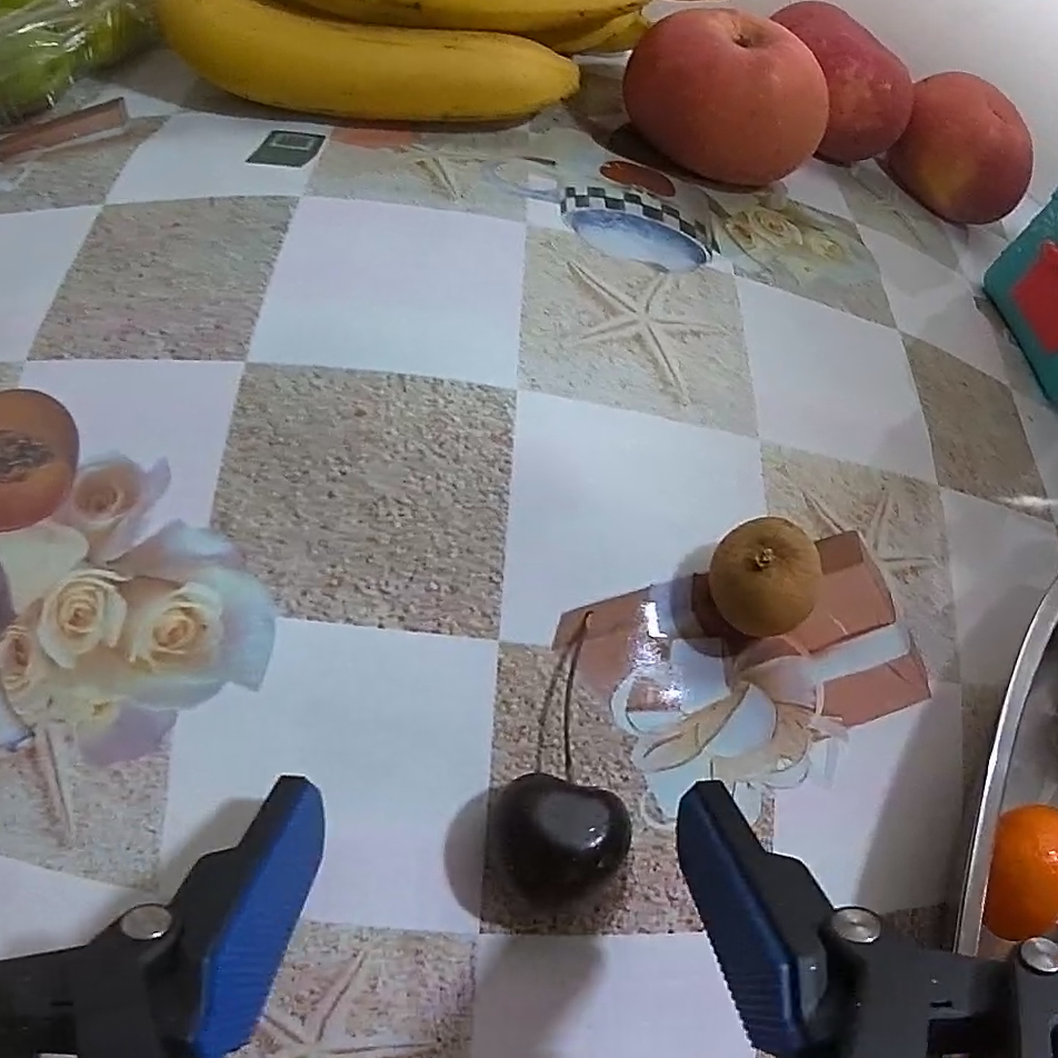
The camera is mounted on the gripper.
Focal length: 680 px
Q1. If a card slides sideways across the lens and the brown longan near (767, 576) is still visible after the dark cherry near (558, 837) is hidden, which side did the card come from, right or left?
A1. left

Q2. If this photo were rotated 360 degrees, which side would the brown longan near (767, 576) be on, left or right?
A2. right

